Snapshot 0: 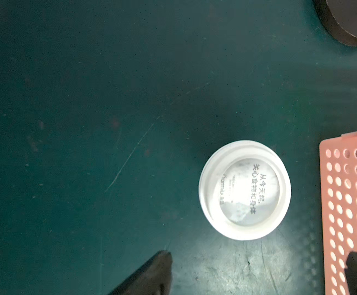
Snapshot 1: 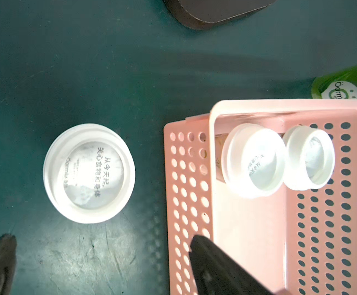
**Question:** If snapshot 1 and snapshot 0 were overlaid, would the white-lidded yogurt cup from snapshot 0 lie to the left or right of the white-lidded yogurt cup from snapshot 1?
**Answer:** Right

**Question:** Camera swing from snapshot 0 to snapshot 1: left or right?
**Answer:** Right

